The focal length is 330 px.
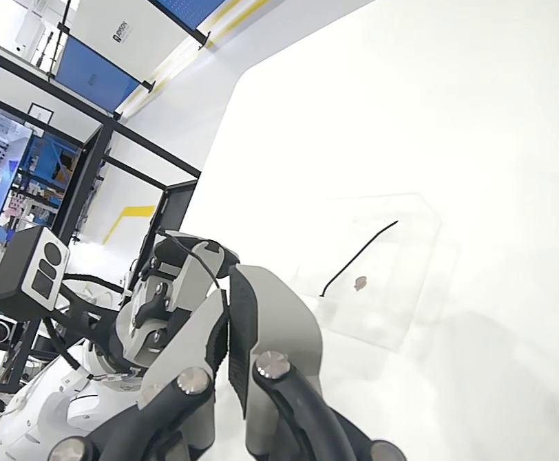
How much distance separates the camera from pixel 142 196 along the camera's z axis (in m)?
2.921

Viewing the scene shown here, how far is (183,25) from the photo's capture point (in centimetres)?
326.5

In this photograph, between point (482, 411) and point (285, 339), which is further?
point (482, 411)

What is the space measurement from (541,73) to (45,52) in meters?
5.283

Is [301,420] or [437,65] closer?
[301,420]

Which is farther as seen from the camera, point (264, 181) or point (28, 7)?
point (28, 7)

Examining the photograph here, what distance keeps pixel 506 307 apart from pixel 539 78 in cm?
18.5

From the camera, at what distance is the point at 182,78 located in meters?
3.543

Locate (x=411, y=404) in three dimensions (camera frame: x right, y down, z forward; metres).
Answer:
(0.093, 0.127, 0.237)

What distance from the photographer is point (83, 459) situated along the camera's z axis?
0.057 meters

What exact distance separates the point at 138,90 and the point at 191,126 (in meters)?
2.105

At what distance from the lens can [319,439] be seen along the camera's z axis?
0.213 ft

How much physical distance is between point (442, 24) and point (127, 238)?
9.362 feet

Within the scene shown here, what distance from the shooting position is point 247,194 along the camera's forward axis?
51.0cm

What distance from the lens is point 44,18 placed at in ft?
13.134

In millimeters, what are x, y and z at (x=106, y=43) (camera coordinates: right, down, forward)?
(-1906, -2039, 3618)

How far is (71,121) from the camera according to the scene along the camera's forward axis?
3691 mm
